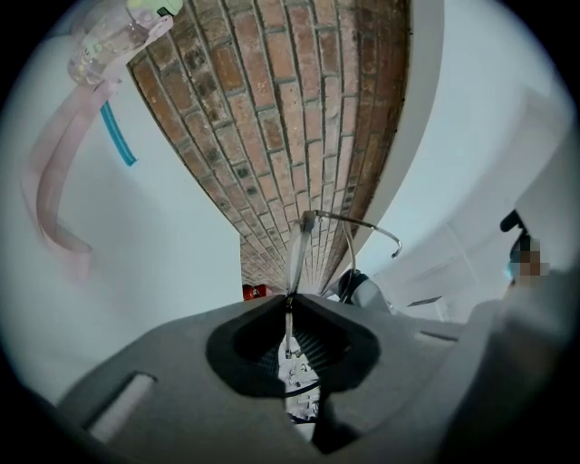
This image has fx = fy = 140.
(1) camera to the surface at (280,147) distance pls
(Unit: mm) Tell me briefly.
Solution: 363 mm from the camera.
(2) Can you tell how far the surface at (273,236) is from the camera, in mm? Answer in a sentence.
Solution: It's 761 mm away.
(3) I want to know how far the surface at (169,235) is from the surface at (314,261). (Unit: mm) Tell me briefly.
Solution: Just about 1200 mm.
